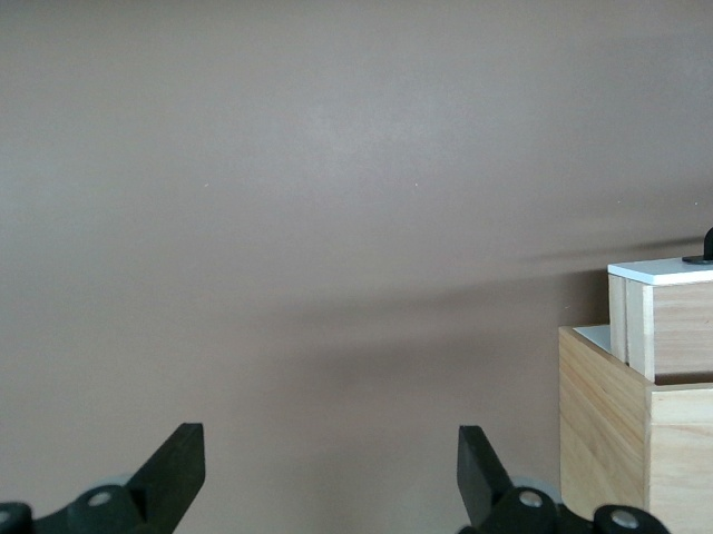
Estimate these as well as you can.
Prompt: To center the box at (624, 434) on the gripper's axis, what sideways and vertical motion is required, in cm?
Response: 26.7 cm to the right, then 11.8 cm down.

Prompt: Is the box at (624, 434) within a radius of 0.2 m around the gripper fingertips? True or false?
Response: False.

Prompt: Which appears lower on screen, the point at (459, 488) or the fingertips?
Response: The point at (459, 488).

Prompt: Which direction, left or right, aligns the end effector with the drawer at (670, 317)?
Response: Right.

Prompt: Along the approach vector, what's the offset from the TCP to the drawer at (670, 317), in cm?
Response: 22.5 cm.

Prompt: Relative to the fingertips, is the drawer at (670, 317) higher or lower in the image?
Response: Higher.

